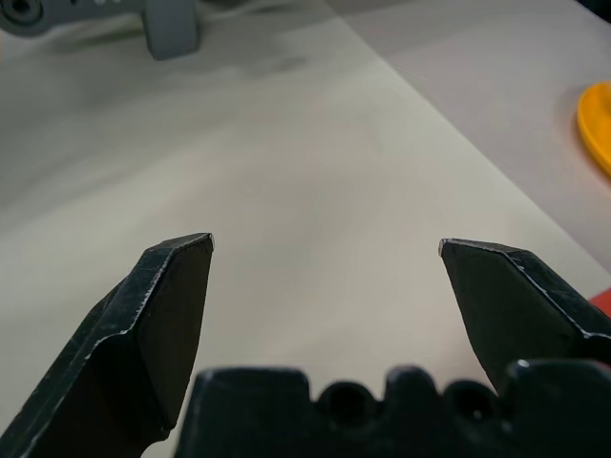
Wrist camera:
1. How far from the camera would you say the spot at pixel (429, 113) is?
31.0 cm.
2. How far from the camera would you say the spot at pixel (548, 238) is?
24.9 cm.
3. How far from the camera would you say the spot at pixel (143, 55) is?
28.8 cm.
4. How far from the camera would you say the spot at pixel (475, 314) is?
8.7 cm.
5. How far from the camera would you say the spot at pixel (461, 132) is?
30.4 cm.
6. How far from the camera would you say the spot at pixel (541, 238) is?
24.8 cm.
